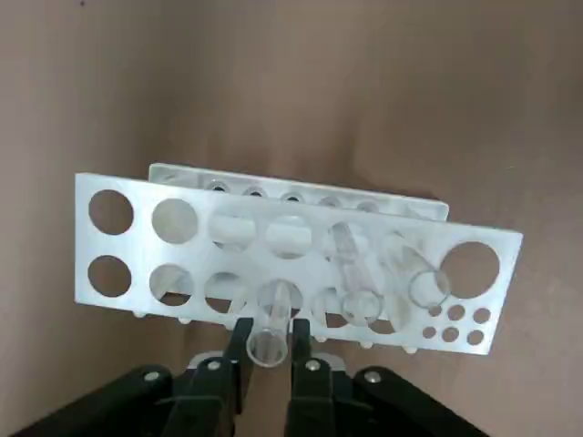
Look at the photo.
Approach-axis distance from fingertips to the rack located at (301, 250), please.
Around 2.6 centimetres forward.
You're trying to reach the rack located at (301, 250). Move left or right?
Right for the rack located at (301, 250).
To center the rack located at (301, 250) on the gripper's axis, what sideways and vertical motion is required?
It's 1.2 centimetres right and 3.4 centimetres up in the gripper's frame.
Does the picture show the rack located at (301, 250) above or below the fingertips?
The rack located at (301, 250) appears above the fingertips in the picture.
